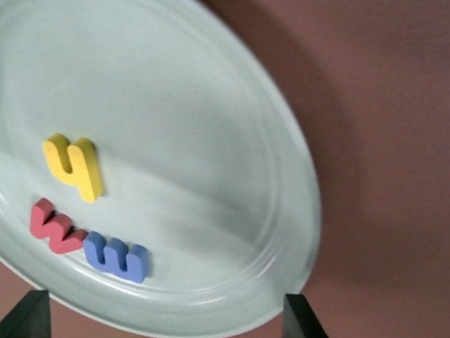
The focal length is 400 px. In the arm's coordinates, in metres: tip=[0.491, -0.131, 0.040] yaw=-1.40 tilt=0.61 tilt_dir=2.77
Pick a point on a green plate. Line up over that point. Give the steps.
Green plate: pixel (169, 66)
Spot straight below the gripper: (198, 244)
Gap right in the picture ≈ -0.011 m
Gap up in the picture ≈ 0.091 m
Picture right, in the arm's axes = (cos(yaw), sin(yaw)) = (cos(-1.40), sin(-1.40)) = (0.170, -0.985)
Picture up, in the arm's axes = (-sin(yaw), cos(yaw)) = (0.985, 0.170)
Move = gap right × picture right + gap up × picture up = -0.011 × (0.170, -0.985) + 0.091 × (0.985, 0.170) = (0.088, 0.026) m
Target = tip + move = (0.491, -0.131) + (0.088, 0.026) = (0.579, -0.105) m
Distance to move = √(0.088² + 0.026²) = 0.092 m
Already lined up (within 0.02 m)? 0.092 ≥ 0.02, so no
